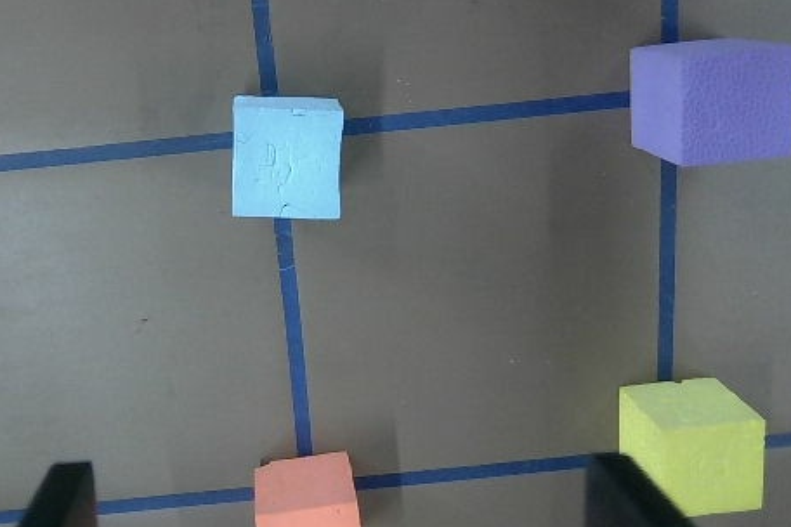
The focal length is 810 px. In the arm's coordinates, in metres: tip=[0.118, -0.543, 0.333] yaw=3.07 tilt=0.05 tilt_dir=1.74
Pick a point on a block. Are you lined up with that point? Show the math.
Block: at (691, 432)
Going straight down, the gripper lands at: (293, 214)
Gap right in the image ≈ 0.227 m
Gap up in the image ≈ -0.137 m
Image right, in the arm's axes = (cos(yaw), sin(yaw)) = (cos(3.07), sin(3.07)) = (-0.997, 0.072)
Image up, in the arm's axes = (-sin(yaw), cos(yaw)) = (-0.072, -0.997)
Move = gap right × image right + gap up × image up = 0.227 × (-0.997, 0.072) + (-0.137) × (-0.072, -0.997) = (-0.216, 0.153) m
New position = tip + move = (0.118, -0.543) + (-0.216, 0.153) = (-0.098, -0.390) m
Distance to move = √((-0.216)² + 0.153²) = 0.265 m
Lined up (within 0.02 m)? 0.265 ≥ 0.02, so no
